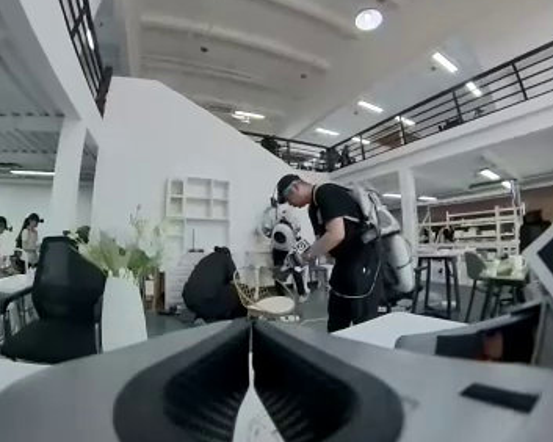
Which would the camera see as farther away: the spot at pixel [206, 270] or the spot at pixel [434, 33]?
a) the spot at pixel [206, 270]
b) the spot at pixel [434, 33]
b
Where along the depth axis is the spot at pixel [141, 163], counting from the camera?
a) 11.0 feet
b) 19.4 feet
a
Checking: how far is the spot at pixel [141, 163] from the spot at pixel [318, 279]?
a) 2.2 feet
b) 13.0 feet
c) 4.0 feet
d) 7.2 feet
b
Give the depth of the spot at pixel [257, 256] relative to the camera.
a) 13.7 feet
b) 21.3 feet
a
